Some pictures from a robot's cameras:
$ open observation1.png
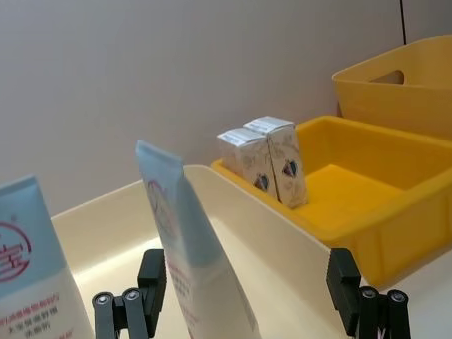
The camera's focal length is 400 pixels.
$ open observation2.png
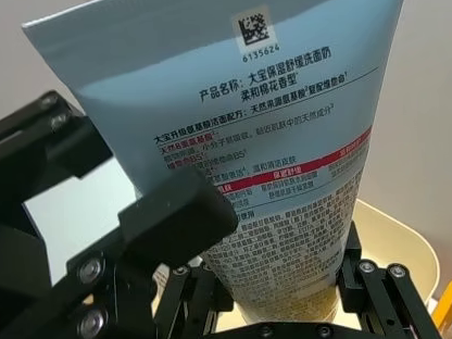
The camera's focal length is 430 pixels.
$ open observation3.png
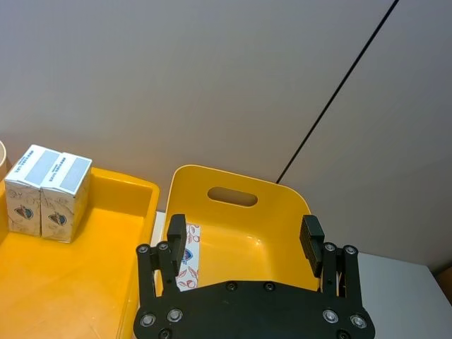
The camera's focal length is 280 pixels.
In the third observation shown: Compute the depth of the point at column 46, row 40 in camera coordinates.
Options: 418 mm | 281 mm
281 mm
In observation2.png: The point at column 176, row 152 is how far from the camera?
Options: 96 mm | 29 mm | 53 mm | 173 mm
96 mm
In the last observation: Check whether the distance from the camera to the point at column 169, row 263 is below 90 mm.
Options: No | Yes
No
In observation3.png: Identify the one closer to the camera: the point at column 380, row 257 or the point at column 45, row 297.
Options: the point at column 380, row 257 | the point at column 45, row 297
the point at column 45, row 297
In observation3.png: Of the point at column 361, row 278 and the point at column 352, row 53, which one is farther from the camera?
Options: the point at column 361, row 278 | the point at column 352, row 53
the point at column 361, row 278
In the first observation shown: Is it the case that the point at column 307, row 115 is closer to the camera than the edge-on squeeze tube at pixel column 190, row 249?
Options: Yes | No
No
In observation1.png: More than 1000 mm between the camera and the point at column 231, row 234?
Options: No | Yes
No
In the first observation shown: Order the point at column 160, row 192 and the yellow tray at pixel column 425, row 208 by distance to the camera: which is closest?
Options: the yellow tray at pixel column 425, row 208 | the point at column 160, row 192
the point at column 160, row 192
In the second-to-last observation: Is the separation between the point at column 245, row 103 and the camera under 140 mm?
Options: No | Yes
Yes
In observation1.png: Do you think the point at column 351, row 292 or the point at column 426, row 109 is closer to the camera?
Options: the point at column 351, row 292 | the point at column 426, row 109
the point at column 351, row 292
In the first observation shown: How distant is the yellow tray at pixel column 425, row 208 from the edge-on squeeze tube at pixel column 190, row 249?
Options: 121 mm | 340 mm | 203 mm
203 mm
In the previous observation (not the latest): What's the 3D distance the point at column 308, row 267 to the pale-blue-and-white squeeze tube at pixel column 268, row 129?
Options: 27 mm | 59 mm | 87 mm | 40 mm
59 mm
